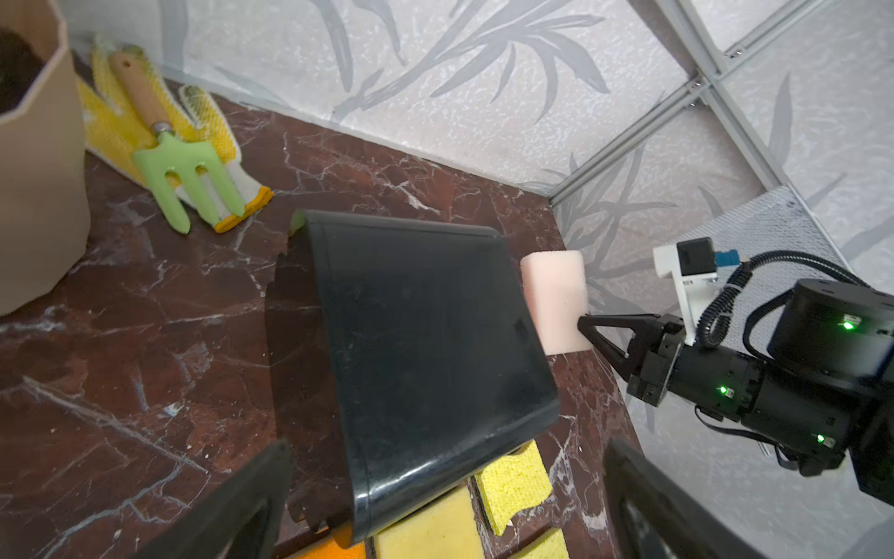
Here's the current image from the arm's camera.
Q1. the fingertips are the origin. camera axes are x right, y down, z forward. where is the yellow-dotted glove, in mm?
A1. [-327, -186, 216]

